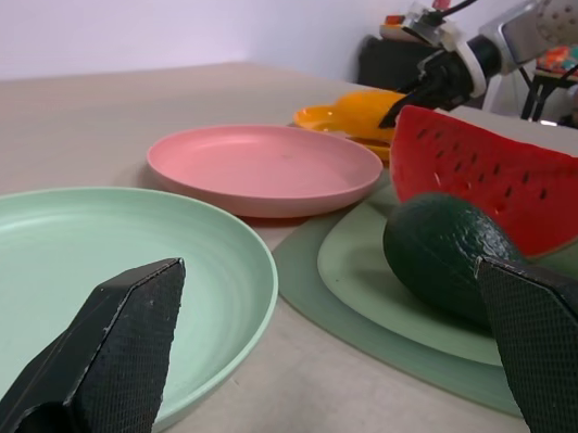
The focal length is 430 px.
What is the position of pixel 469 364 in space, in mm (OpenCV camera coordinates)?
(82, 67, 188)

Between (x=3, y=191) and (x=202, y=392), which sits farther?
(x=3, y=191)

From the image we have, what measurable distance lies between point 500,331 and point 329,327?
0.406ft

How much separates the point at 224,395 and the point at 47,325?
0.088m

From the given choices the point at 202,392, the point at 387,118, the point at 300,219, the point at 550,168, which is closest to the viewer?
the point at 202,392

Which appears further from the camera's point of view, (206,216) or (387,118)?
(387,118)

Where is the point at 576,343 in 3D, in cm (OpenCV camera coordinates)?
(4.5, 2.0, 6.5)

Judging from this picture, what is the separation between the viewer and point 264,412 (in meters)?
0.161

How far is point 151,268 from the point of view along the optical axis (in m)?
0.087

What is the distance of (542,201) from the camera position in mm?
237

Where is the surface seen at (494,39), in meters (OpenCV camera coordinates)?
(0.204, -0.176, 0.424)

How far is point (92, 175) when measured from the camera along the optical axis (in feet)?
1.128

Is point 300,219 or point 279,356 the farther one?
point 300,219

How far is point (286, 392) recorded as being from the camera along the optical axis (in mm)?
171

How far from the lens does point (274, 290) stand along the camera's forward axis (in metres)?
0.186

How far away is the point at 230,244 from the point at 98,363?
18.2 cm

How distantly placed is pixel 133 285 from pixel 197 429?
0.329ft

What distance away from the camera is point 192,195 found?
0.290 m

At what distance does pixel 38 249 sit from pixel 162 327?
191 millimetres

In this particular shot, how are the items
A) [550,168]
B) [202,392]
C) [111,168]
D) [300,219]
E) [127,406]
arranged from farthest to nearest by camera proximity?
[111,168] > [300,219] > [550,168] > [202,392] > [127,406]

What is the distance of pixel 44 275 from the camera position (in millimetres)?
219

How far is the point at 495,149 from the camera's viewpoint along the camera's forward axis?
0.850 feet

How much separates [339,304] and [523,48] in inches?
14.08
